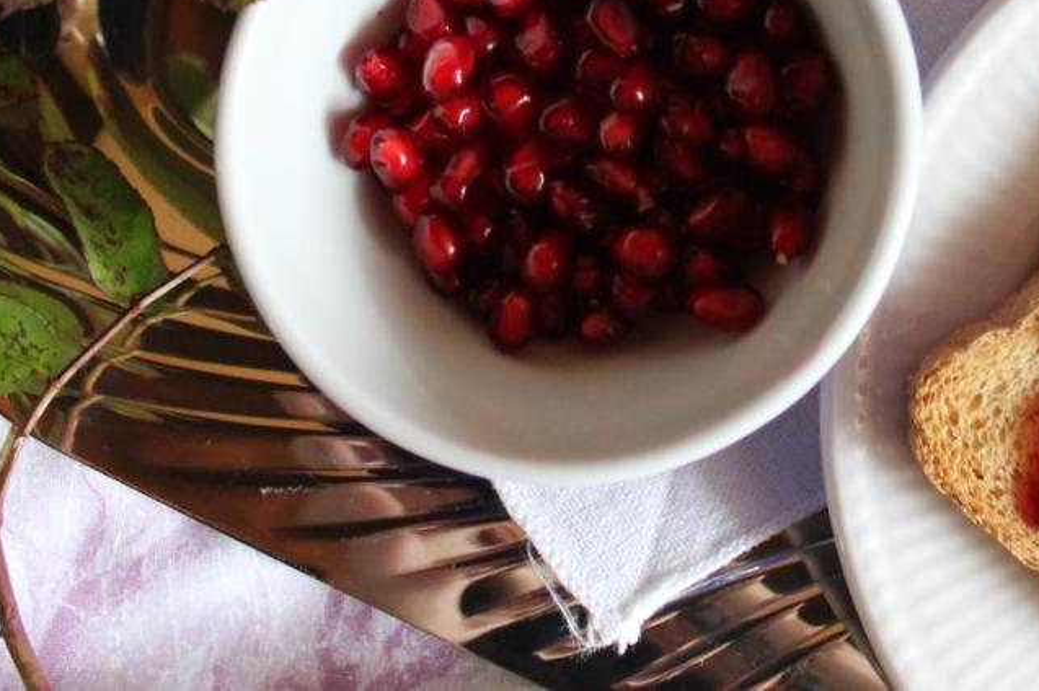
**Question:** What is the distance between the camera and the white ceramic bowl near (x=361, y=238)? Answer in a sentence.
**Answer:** In camera coordinates, the white ceramic bowl near (x=361, y=238) has a depth of 36.9 cm.

